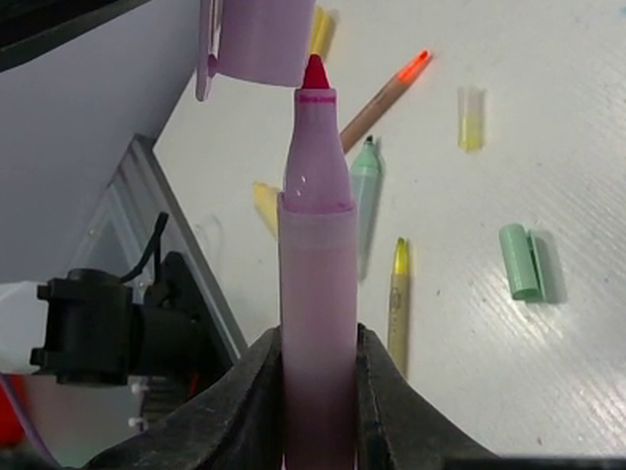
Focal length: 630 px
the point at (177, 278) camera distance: 23.9 inches
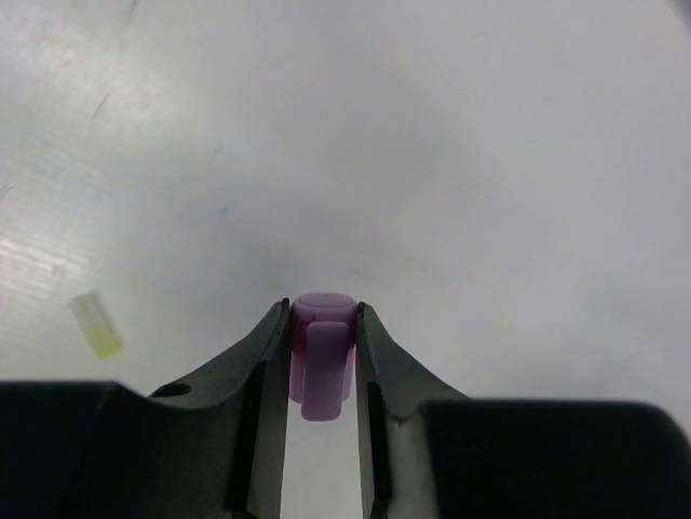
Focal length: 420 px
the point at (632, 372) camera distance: 18.7 inches
